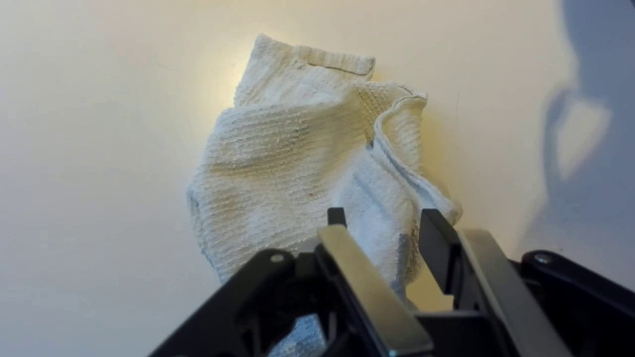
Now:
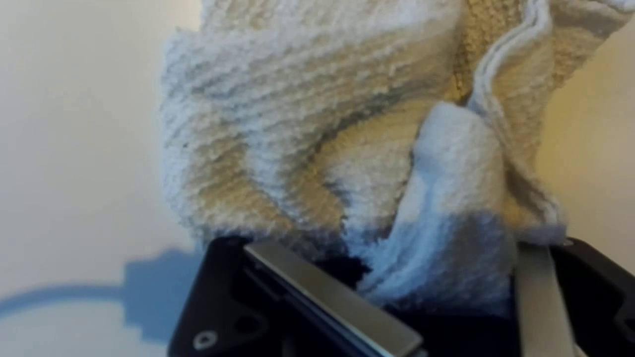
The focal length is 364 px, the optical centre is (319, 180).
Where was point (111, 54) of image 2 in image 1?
[180, 151]
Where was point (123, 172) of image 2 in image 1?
[170, 206]
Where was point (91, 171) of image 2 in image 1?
[154, 202]
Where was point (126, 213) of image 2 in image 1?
[166, 226]
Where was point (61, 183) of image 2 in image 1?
[138, 205]
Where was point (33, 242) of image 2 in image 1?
[115, 232]
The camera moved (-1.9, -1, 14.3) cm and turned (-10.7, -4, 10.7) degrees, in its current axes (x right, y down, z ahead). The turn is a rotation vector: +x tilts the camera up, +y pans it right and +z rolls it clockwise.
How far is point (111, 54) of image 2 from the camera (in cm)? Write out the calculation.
In image 1: (180, 151)
Lens distortion: small
Without the rotation = (180, 151) rotated by (10.7, 4, -10.7) degrees = (196, 107)
Disparity in x = 196 − 111 = 85 px
Pixels from centre = 196 − 319 = -123 px
Depth = (focal length × move right − pixels from centre × move ahead) ÷ disparity = (364 × (-1.9) − (-123) × 14.3) ÷ 85 = (-691.6 − (-1758.9)) ÷ 85 = 1067.3 ÷ 85 = 12.6 cm
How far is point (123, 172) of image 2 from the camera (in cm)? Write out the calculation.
In image 1: (170, 206)
Lens distortion: small
Without the rotation = (170, 206) rotated by (10.7, 4, -10.7) degrees = (200, 163)
Disparity in x = 200 − 123 = 77 px
Pixels from centre = 200 − 319 = -119 px
Depth = (focal length × move right − pixels from centre × move ahead) ÷ disparity = (364 × (-1.9) − (-119) × 14.3) ÷ 77 = (-691.6 − (-1701.7)) ÷ 77 = 1010.1 ÷ 77 = 13.1 cm
